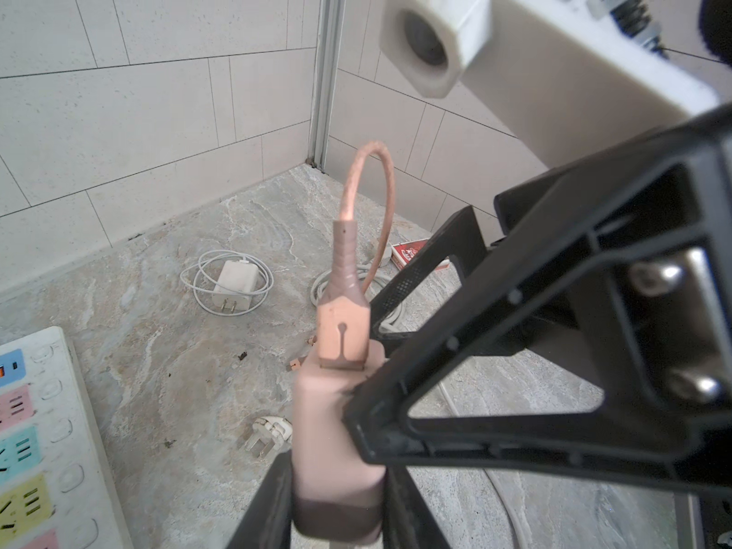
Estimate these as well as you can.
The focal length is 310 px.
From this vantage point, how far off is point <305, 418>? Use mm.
Roughly 76 mm.
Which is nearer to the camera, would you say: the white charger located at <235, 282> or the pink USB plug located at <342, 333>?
The pink USB plug is the nearer one.
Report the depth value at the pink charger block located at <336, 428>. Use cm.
It's roughly 7.6 cm from the lens.
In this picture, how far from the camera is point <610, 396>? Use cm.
Around 7.5 cm.
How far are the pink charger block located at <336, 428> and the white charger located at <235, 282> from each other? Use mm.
approx 348 mm
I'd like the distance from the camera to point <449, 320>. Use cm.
I'd say 7.0 cm.
